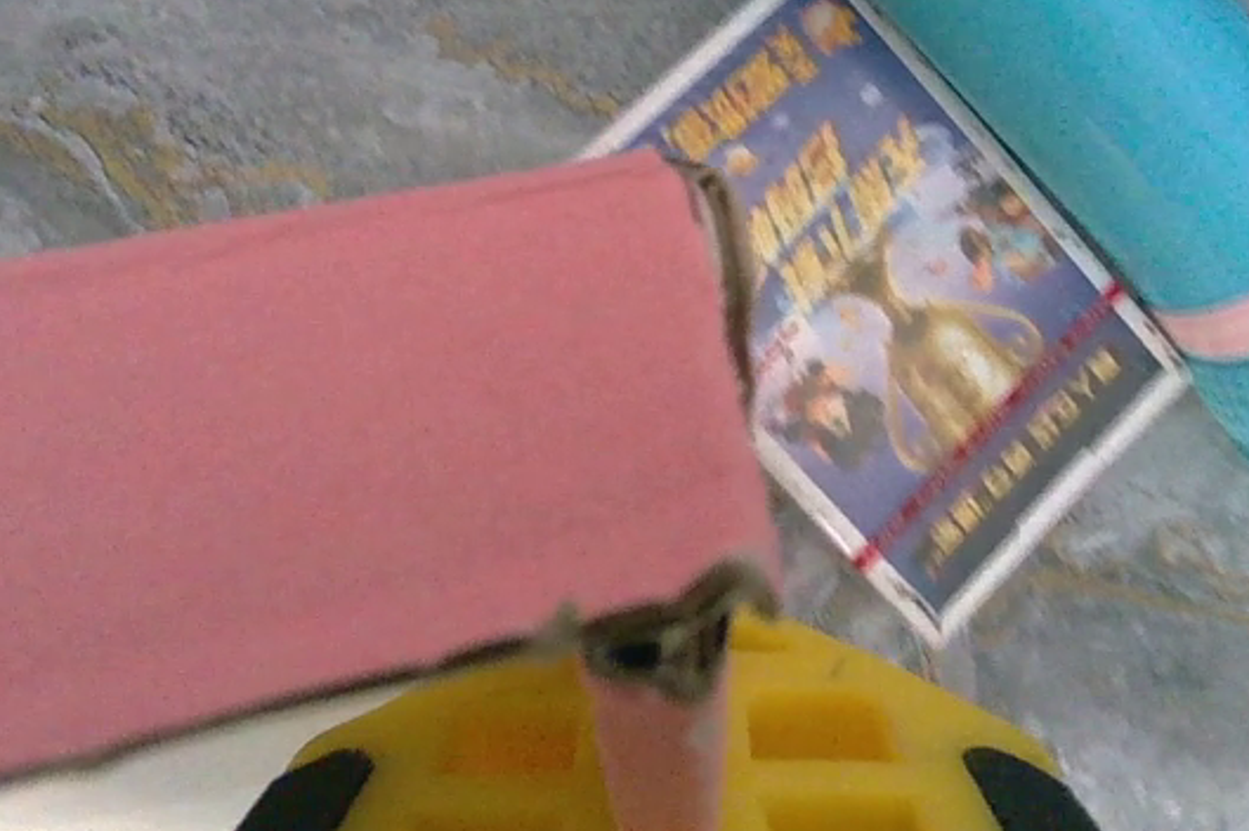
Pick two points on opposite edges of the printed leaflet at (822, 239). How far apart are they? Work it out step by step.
Real size ≈ 8.8 cm
Opposite edges: (671, 71), (1066, 510)
Size in pixels = √((1066 - 671)² + (510 - 71)²) = 591 px
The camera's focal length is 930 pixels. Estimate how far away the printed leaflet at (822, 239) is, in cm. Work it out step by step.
Depth = focal length · real size / size in pixels = 930 · 8.8 / 591 = 13.8 cm
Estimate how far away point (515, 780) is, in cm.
6.1
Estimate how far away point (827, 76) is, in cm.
13.4
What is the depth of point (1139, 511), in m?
0.162
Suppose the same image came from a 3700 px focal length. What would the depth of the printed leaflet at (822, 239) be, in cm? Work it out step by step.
Depth = focal length · real size / size in pixels = 3700 · 8.8 / 591 = 55.1 cm
